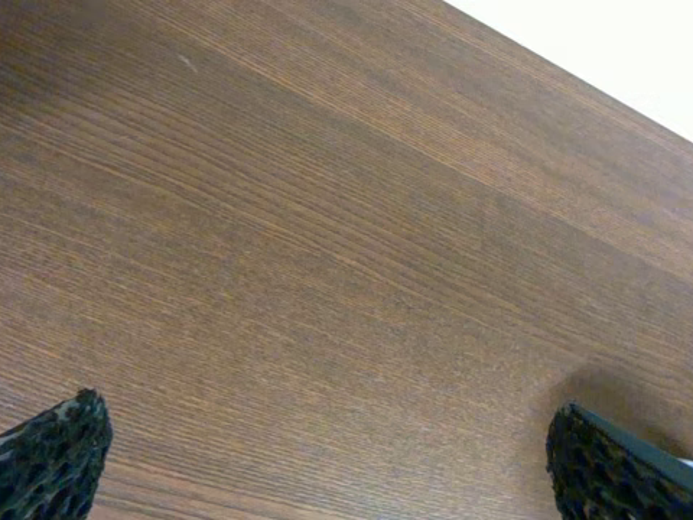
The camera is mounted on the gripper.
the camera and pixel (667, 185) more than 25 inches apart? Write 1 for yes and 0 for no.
0

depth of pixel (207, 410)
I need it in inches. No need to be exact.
Estimated at 10 inches.

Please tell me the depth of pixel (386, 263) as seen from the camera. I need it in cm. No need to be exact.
Roughly 31 centimeters.

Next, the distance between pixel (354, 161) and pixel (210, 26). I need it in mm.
roughly 132 millimeters

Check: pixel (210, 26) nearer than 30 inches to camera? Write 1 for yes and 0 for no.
1

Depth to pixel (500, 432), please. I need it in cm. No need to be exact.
It's about 31 centimeters away.

